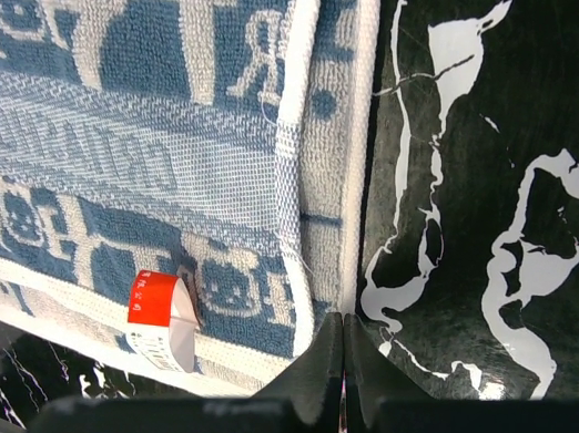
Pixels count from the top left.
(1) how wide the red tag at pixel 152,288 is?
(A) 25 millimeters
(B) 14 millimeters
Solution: B
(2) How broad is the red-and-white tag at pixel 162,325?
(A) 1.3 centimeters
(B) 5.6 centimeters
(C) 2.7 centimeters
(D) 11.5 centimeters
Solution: C
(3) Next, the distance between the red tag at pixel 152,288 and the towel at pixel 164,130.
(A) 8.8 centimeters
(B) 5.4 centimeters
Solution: B
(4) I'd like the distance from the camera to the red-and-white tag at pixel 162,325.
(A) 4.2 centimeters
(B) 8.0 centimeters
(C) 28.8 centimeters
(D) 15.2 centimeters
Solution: D
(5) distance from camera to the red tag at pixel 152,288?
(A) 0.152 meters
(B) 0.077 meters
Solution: A
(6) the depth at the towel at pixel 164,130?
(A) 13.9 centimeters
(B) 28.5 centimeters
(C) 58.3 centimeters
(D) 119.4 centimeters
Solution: A
